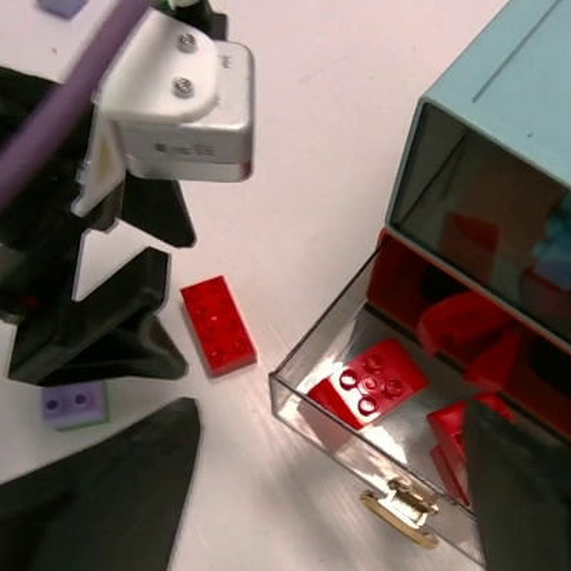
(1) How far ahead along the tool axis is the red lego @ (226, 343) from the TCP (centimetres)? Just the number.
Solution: 15.7
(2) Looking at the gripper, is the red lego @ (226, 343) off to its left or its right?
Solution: left
